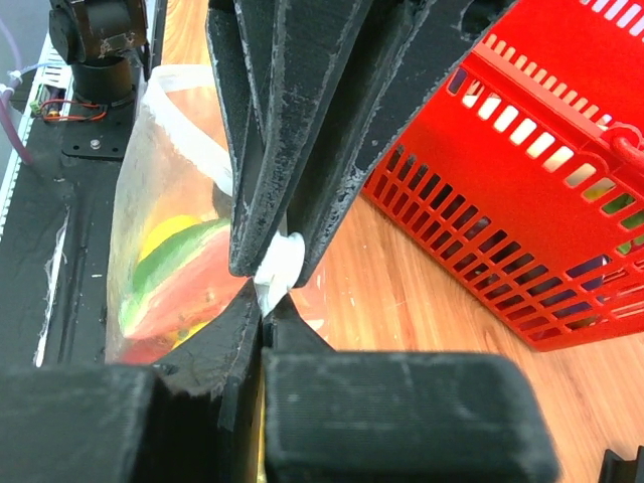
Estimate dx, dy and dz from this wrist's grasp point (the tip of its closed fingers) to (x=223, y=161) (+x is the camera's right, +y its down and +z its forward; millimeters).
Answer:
(-13, -44, -8)

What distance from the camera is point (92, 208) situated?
41.8 centimetres

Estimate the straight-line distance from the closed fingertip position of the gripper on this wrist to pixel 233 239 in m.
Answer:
0.036

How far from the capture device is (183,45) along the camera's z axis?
584mm

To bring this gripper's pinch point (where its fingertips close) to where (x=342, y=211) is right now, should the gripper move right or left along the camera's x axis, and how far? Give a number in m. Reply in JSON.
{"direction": "right", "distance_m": 0.024}

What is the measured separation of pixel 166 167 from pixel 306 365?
0.141m

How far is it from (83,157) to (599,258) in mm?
492

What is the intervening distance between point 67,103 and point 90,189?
12.8 centimetres

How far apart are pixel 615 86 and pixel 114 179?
57.7 cm

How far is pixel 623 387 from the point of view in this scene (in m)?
0.486

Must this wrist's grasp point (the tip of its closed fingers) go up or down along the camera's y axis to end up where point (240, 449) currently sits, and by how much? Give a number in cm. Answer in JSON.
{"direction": "down", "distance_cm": 2.0}

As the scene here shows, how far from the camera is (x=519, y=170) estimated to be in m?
0.351

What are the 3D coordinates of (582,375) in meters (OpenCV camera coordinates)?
(0.273, 0.142, 0.479)

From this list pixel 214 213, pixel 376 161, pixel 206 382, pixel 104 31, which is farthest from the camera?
pixel 104 31

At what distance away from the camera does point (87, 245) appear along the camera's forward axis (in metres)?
0.398

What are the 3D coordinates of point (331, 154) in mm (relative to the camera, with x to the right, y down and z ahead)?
(2, -20, 98)

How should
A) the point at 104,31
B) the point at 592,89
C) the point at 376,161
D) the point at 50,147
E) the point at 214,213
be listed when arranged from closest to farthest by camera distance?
the point at 376,161
the point at 214,213
the point at 104,31
the point at 50,147
the point at 592,89

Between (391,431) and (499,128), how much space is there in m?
0.357

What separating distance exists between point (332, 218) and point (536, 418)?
7.6 cm

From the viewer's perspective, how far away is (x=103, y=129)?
0.464 metres

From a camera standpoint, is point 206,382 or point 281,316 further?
point 281,316

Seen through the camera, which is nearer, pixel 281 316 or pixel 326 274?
pixel 281 316

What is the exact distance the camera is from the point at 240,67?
120mm

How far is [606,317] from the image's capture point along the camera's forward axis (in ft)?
1.238

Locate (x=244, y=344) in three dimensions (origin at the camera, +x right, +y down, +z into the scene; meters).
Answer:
(-0.017, 0.022, 0.092)

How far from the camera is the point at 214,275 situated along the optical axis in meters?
0.161
